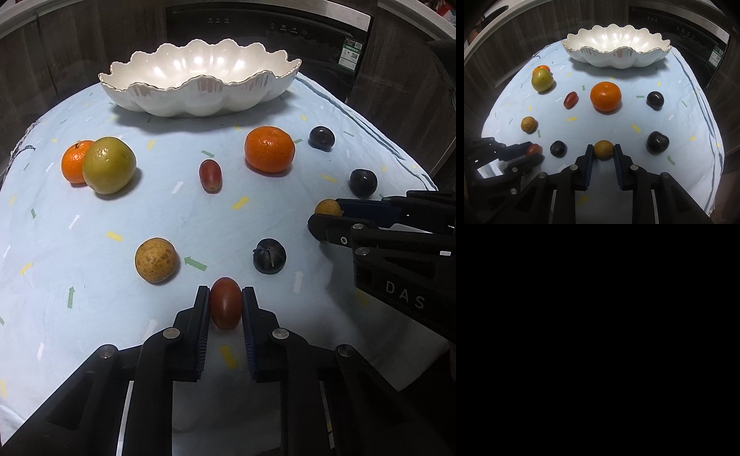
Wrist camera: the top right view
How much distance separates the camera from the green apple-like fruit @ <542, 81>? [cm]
Roughly 17.0 centimeters.
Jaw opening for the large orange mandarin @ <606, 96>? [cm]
Just about 4.3 centimeters.
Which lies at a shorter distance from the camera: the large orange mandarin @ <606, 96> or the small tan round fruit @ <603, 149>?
The small tan round fruit sits closer.
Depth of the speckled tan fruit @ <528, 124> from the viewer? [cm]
Approximately 13.5 centimeters.
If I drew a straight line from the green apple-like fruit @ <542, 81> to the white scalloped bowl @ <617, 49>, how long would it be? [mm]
About 145 millimeters, straight-line.
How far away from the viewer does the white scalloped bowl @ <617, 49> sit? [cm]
Roughly 13.7 centimeters.
